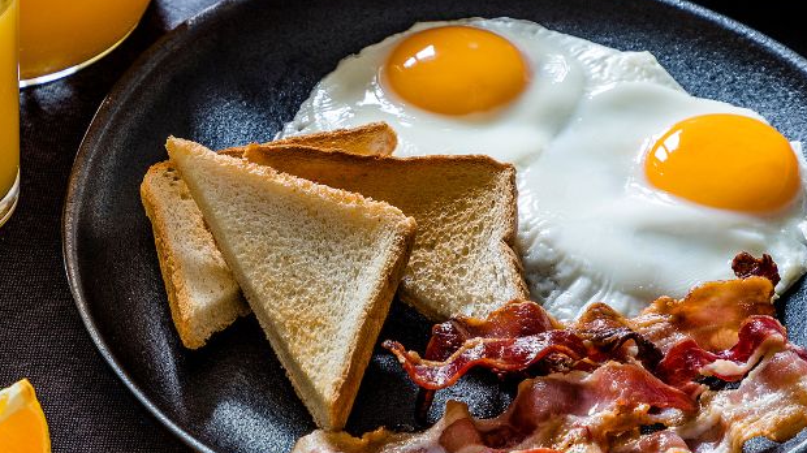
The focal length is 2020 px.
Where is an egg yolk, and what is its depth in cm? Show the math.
Location: (725, 163)
Edges: (648, 154), (798, 173)
Apparent size = sqrt((798 - 648)^2 + (173 - 154)^2) = 151 px
Physical size ≈ 4.5 cm
Distance from the camera = focal length * physical size / apparent size = 2020 * 4.5 / 151 = 60.2 cm
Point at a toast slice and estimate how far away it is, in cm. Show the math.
Location: (302, 266)
Edges: (190, 141), (365, 370)
Apparent size = sqrt((365 - 190)^2 + (370 - 141)^2) = 288 px
Physical size ≈ 8.1 cm
Distance from the camera = focal length * physical size / apparent size = 2020 * 8.1 / 288 = 56.8 cm
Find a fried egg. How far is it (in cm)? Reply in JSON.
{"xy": [586, 155], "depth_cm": 61.5}
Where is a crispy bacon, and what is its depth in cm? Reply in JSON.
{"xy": [588, 404], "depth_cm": 53.0}
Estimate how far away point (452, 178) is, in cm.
59.8
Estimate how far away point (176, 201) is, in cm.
59.6
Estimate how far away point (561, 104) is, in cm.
62.8
